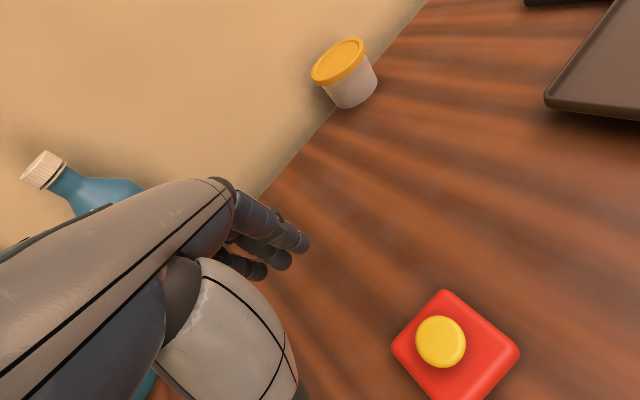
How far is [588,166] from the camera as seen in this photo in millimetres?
227

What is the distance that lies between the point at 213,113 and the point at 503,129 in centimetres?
31.3

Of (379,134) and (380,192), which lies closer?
(380,192)

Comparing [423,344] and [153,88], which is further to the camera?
[153,88]

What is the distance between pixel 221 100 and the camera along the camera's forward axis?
1.319ft

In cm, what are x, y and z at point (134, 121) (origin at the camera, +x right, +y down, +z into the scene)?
(-20.1, -8.5, 35.9)

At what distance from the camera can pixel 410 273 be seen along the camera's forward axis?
256 mm

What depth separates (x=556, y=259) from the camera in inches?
8.14

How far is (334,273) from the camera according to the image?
296mm

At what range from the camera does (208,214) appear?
0.10 metres

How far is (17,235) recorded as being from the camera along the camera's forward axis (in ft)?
1.11

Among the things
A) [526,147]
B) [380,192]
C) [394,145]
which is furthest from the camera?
[394,145]

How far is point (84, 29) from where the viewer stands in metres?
0.31

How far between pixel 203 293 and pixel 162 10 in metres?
0.36

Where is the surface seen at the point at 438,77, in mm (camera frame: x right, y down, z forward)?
(131, -135, 365)

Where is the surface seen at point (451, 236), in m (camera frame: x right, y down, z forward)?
(0.101, 0.028, 0.254)

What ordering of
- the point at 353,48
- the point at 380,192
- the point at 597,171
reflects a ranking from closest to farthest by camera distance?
1. the point at 597,171
2. the point at 380,192
3. the point at 353,48

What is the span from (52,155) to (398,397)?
1.107 ft

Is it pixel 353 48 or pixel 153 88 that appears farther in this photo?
pixel 353 48

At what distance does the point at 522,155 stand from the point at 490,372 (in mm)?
164

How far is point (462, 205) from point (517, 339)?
103 millimetres

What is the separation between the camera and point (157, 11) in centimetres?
33.6

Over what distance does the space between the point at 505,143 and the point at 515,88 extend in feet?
0.21
